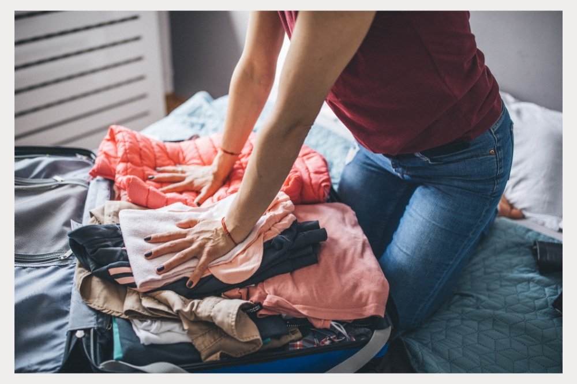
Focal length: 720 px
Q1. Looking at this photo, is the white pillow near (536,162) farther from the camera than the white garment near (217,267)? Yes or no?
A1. Yes.

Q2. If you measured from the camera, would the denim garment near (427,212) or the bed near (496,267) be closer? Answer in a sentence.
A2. In the comparison between the denim garment near (427,212) and the bed near (496,267), the closer to the camera is the denim garment.

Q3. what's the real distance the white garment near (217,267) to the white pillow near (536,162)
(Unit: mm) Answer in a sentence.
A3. Taking depth into account, the white garment near (217,267) and the white pillow near (536,162) are 814 millimeters apart.

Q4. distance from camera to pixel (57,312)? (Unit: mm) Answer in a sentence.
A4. Relative to the camera, pixel (57,312) sits at a depth of 1233 millimeters.

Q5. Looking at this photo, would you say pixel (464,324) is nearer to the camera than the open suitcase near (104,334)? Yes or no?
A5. No.

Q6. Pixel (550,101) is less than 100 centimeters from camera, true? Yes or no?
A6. No.

